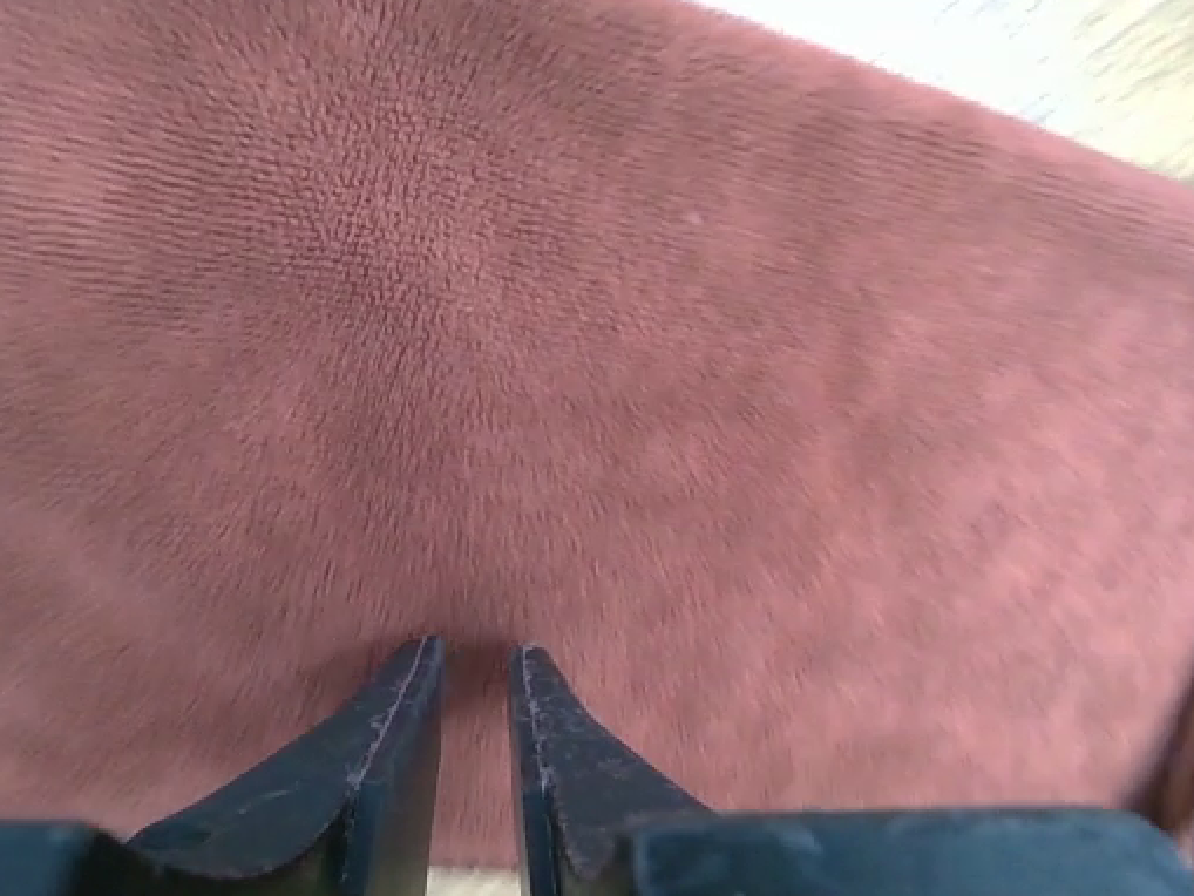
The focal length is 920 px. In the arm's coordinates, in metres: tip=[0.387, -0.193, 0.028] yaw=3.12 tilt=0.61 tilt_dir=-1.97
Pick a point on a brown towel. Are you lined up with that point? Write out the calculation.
Brown towel: pixel (238, 336)
Going straight down, the gripper lands at: (467, 648)
Gap right in the picture ≈ -0.031 m
Gap up in the picture ≈ 0.052 m
Picture right, in the arm's axes = (cos(yaw), sin(yaw)) = (cos(3.12), sin(3.12)) = (-1.000, 0.022)
Picture up, in the arm's axes = (-sin(yaw), cos(yaw)) = (-0.022, -1.000)
Move = gap right · picture right + gap up · picture up = -0.031 · (-1.000, 0.022) + 0.052 · (-0.022, -1.000) = (0.030, -0.053) m
New position = tip + move = (0.387, -0.193) + (0.030, -0.053) = (0.417, -0.246) m
Distance to move = √(0.030² + (-0.053)²) = 0.061 m
Lined up (within 0.02 m)? 0.061 ≥ 0.02, so no
